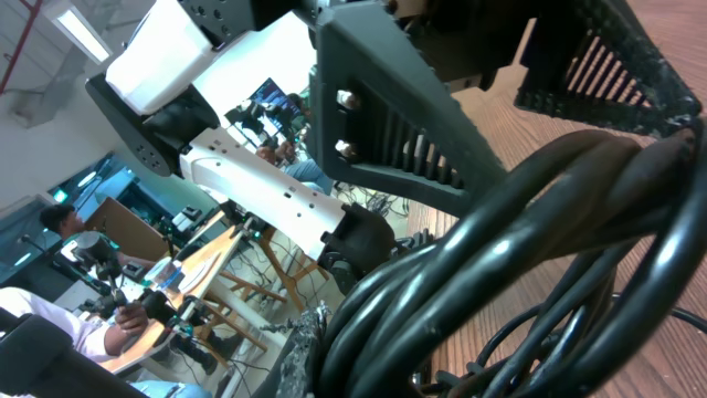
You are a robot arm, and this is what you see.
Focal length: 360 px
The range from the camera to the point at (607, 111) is 0.16 m.
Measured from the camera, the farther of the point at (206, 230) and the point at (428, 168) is the point at (206, 230).
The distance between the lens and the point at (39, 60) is 3.68 m.
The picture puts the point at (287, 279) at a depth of 2.25 m.
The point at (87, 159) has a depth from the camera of 4.20 m.
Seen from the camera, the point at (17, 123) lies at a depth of 3.82 m.
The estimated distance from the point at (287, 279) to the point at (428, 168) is 2.23 m.
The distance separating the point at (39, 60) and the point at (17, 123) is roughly 0.73 m.
